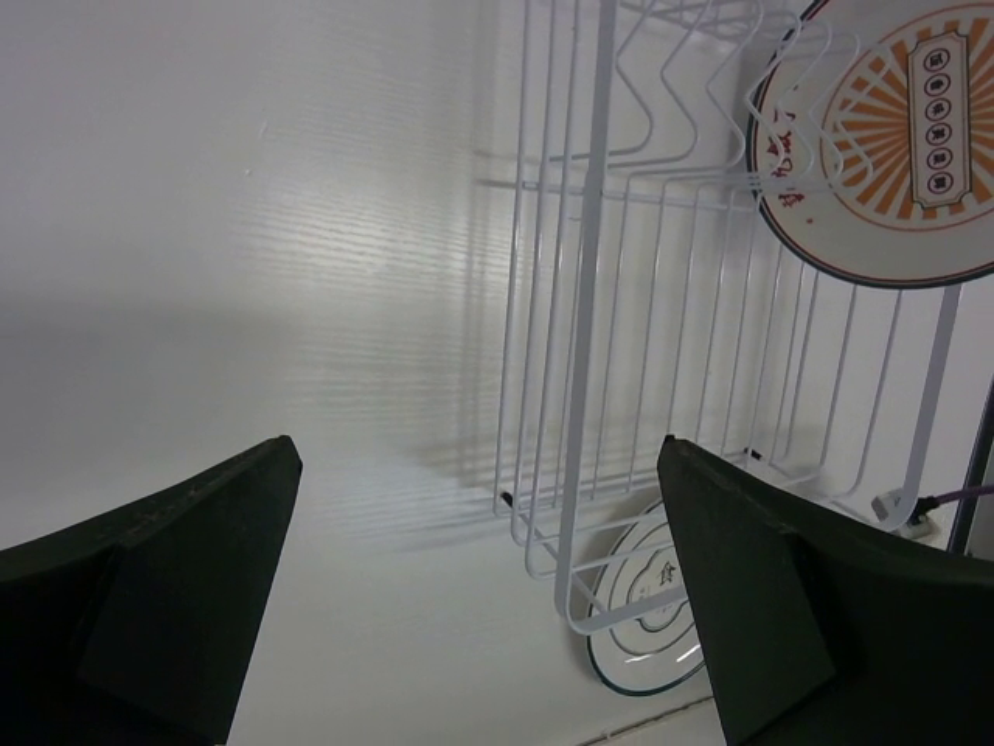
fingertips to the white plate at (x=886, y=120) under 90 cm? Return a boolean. true
